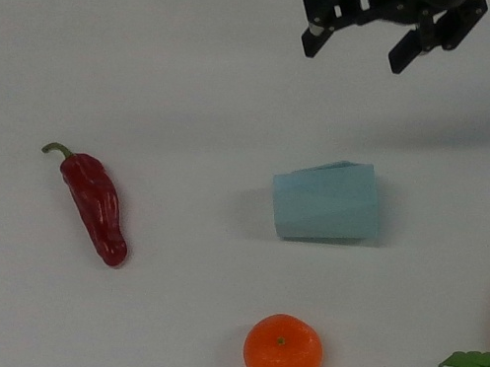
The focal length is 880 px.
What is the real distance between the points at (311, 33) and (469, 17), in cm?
13.3
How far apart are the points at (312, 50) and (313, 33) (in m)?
0.02
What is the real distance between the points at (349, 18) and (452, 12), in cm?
10.4
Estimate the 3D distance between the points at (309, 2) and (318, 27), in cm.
2.6
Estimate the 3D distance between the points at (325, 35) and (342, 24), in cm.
1.9
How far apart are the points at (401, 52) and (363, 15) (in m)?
0.10
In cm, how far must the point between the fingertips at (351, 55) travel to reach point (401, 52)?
4.6
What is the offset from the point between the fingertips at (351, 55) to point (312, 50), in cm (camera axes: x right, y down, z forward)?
-3.5, 0.6, -3.5
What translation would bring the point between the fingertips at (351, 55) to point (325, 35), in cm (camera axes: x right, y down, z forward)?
-2.3, -0.3, -5.2
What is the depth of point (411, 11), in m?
0.71
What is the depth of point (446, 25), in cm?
77.1
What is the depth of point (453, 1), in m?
0.67
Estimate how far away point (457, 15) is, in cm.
74.0
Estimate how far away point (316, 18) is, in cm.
69.7
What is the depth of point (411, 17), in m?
0.72
